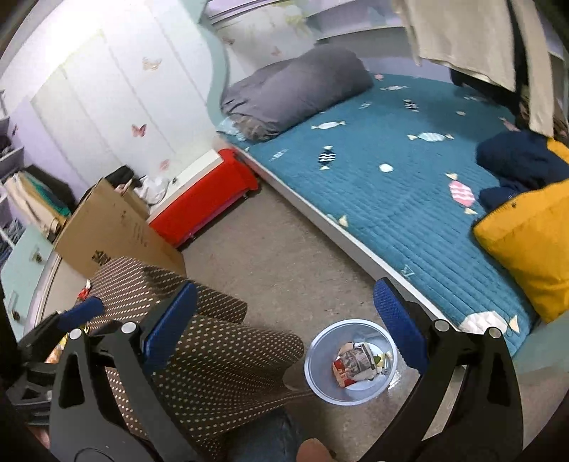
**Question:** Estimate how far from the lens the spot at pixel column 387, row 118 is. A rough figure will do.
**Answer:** 82 cm

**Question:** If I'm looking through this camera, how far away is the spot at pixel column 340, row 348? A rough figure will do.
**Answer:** 65 cm

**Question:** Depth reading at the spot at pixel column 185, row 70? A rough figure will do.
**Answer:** 119 cm

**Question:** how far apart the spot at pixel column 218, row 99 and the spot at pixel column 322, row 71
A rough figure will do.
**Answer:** 81 cm

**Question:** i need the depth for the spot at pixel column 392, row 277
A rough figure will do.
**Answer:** 44 cm

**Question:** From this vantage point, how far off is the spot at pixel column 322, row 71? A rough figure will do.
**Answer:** 102 cm

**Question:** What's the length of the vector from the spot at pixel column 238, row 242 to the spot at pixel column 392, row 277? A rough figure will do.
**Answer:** 104 cm

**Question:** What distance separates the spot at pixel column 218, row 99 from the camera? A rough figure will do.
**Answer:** 141 cm

